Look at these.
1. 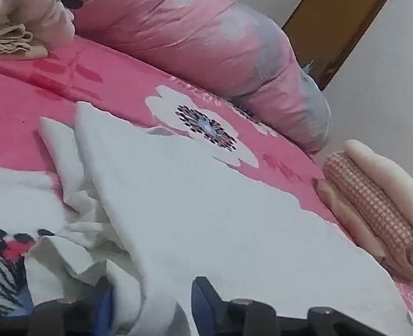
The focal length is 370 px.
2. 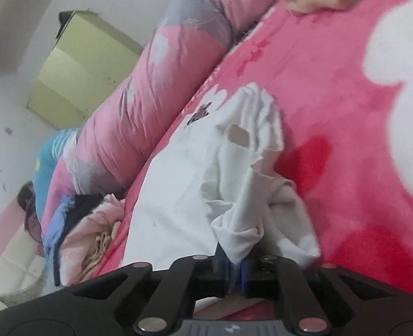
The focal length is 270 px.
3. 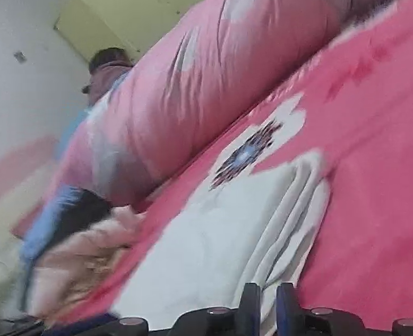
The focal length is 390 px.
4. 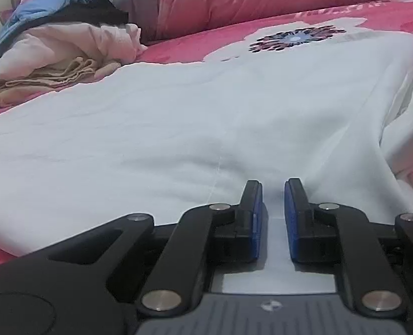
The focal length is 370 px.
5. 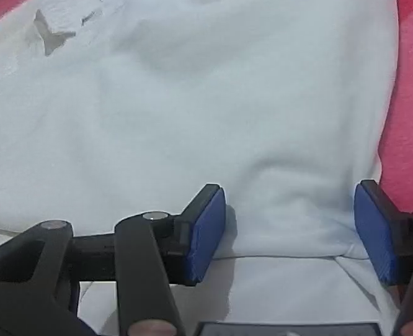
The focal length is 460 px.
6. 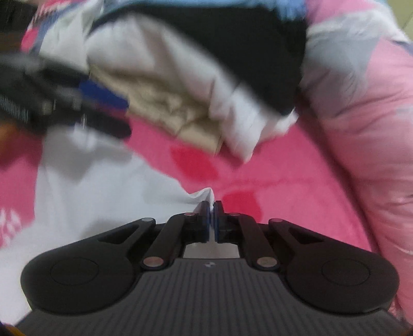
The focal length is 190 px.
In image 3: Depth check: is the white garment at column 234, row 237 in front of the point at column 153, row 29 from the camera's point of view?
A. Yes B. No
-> A. Yes
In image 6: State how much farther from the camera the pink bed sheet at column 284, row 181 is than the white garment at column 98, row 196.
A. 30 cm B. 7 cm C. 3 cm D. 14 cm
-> B. 7 cm
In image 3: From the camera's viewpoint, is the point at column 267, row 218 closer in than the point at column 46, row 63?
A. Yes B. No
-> A. Yes
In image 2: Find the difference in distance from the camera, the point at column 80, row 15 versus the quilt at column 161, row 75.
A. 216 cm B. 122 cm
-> B. 122 cm
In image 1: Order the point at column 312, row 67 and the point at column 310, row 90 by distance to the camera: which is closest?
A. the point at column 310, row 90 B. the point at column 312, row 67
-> A. the point at column 310, row 90
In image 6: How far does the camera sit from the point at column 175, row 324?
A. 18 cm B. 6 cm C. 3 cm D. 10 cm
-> C. 3 cm
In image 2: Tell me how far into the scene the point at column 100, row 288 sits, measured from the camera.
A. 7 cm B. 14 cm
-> A. 7 cm
